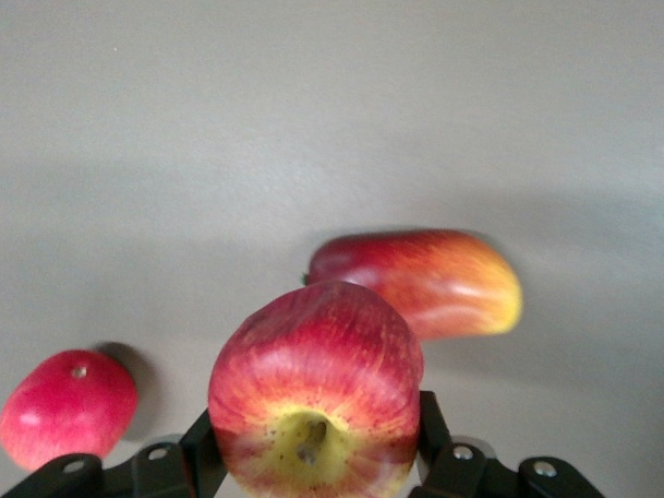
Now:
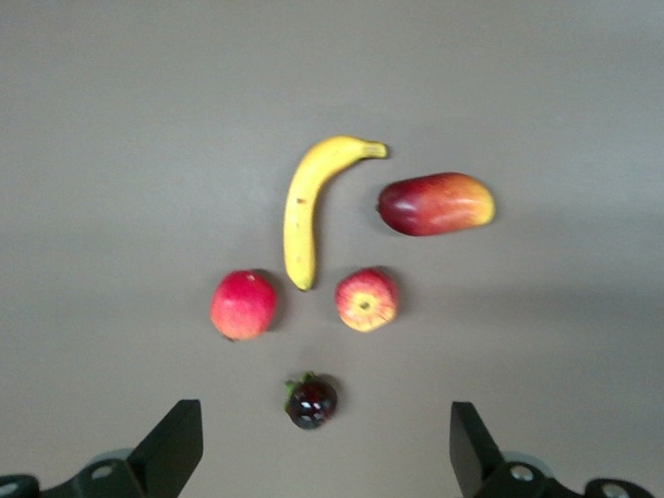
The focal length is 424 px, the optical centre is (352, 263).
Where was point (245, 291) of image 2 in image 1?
[64, 400]
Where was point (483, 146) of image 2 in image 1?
[511, 185]
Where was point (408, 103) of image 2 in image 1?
[384, 92]
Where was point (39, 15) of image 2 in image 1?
out of view
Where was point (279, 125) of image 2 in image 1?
[161, 109]
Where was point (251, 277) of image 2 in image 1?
[81, 373]
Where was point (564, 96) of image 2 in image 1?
out of view
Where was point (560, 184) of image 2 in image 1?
[644, 268]
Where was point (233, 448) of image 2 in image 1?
out of view
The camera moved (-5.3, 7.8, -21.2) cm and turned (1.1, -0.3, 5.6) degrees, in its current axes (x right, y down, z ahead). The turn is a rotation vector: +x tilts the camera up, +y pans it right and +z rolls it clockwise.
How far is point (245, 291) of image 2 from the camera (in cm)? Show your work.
In image 1: (64, 400)
Lens distortion: small
Without the rotation = (64, 400) rotated by (-1.1, 0.3, -5.6) degrees = (80, 436)
Shift in x = 80 - 245 = -165 px
Pixels from centre = 80 - 352 = -272 px
Depth = (focal length * move right - pixels from centre * move ahead) / shift = (424 * (-5.3) - (-272) * (-21.2)) / (-165) = (-2247.2 - 5766.4) / (-165) = -8013.6 / (-165) = 48.6 cm
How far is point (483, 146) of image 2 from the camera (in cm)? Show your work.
In image 1: (511, 185)
Lens distortion: small
Without the rotation = (511, 185) rotated by (-1.1, 0.3, -5.6) degrees = (505, 178)
Shift in y = 178 - 146 = 32 px
Pixels from centre = 178 - 263 = -85 px
Depth = (focal length * move down - pixels from centre * move ahead) / shift = (424 * 7.8 - (-85) * (-21.2)) / 32 = (3307.2 - 1802) / 32 = 1505.2 / 32 = 47.0 cm
